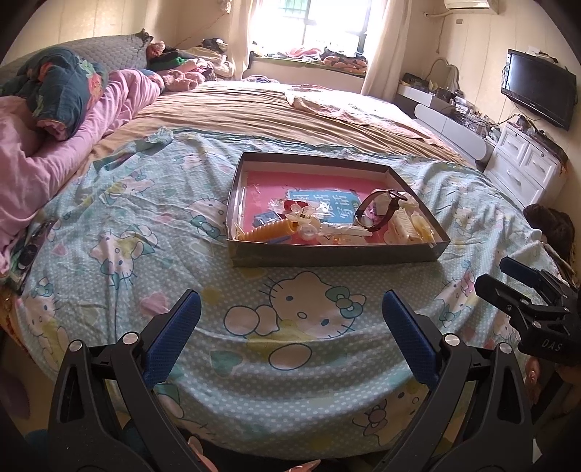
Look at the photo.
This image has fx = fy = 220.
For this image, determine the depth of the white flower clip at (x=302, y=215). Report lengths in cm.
27.4 cm
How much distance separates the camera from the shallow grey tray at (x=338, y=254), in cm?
23.9 cm
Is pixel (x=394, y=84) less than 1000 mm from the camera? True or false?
False
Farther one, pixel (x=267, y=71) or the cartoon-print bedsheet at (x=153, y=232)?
Pixel (x=267, y=71)
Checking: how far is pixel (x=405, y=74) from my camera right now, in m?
2.114 m
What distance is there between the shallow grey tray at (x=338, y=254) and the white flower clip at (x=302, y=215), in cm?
6.8 cm
